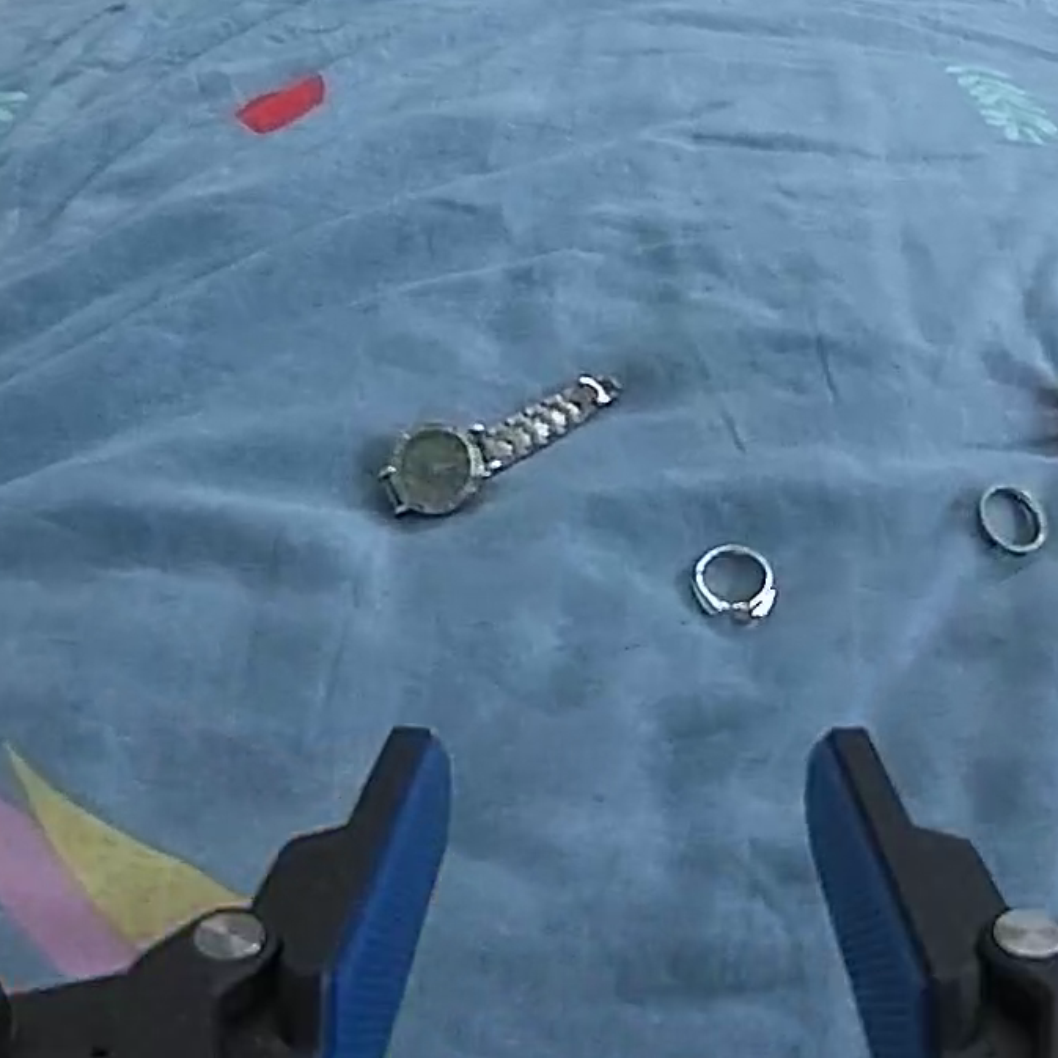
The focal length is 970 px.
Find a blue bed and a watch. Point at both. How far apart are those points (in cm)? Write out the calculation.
Blue bed: at (643, 148), depth ≈ 35.2 cm
Watch: at (484, 442), depth ≈ 25.0 cm
Difference across the image ≈ 12.6 cm
Depth difference = 35.2 − 25.0 = 10.2 cm
Distance = √(difference across the image² + depth difference²) = √(12.6² + 10.2²) = 16.2 cm
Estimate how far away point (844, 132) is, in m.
0.383
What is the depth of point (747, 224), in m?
0.323
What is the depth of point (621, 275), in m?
0.298
